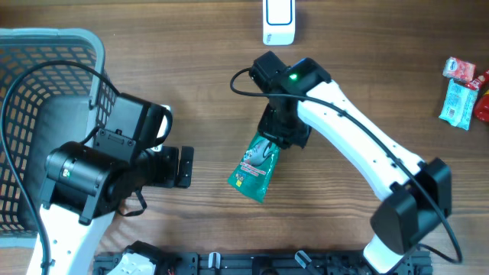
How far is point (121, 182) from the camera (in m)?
0.380
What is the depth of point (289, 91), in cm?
51.0
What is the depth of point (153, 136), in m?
0.455
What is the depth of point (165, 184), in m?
0.541
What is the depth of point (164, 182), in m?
0.541
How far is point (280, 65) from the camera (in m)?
0.598
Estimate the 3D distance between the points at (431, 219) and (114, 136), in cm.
42.1
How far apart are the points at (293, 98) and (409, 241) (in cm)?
24.8
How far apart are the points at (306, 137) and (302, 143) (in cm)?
1.7
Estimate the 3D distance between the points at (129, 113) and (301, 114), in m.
0.252
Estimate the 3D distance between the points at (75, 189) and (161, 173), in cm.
18.7
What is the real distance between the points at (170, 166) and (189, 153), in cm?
4.0
